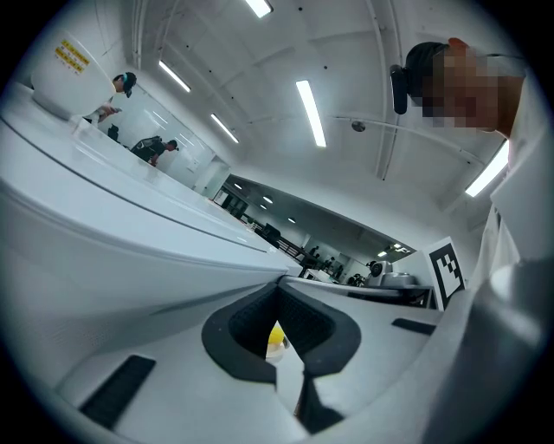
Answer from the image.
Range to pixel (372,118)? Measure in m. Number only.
1.71
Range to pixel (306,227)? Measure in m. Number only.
4.82
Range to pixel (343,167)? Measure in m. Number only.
3.15
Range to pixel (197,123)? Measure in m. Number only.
3.64
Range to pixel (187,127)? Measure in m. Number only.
3.47
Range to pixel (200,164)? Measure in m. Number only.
4.36
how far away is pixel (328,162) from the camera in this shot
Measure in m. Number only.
3.39
